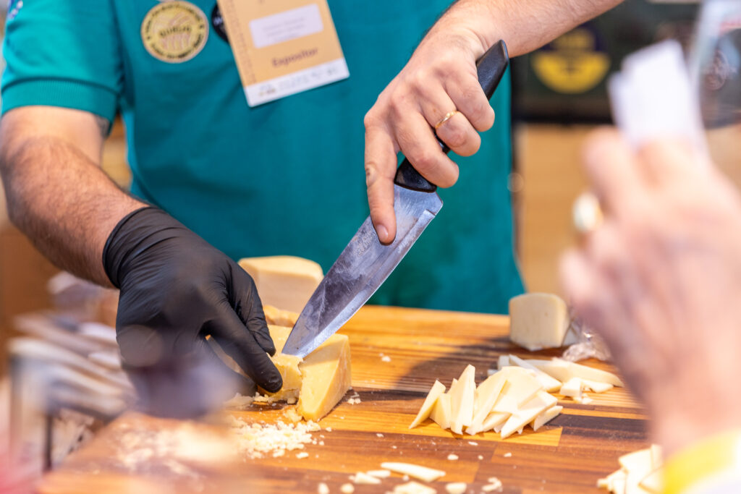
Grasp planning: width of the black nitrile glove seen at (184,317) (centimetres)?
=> 11.5 centimetres
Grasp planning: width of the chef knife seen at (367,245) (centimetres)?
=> 4.2 centimetres
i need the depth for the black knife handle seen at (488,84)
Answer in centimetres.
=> 95.8 centimetres
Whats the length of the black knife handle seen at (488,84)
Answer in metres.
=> 0.139 metres
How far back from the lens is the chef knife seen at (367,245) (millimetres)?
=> 972 millimetres
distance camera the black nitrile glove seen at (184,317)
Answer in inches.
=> 36.1 inches
